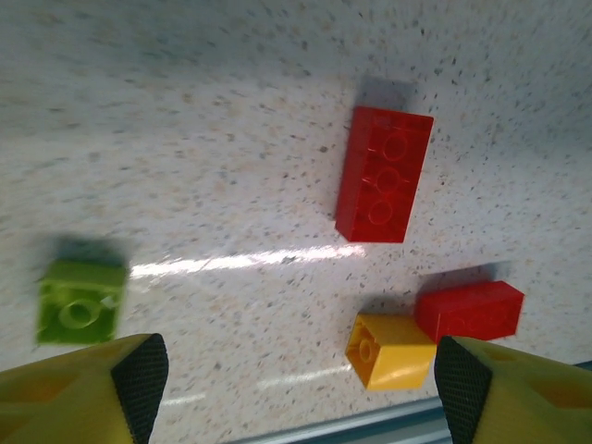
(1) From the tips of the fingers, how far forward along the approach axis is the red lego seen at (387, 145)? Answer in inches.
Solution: 3.8 inches
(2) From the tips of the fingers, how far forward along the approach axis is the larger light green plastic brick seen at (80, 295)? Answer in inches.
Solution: 2.1 inches
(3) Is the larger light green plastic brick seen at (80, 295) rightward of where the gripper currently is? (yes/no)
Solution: no
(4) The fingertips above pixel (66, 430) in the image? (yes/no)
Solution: yes
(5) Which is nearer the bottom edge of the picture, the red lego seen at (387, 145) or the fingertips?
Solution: the fingertips
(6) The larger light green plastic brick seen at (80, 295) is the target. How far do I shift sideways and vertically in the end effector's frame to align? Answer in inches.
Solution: 3.7 inches left / 1.0 inches down
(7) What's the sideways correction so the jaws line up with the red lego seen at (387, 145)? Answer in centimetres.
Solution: 3.9 centimetres right
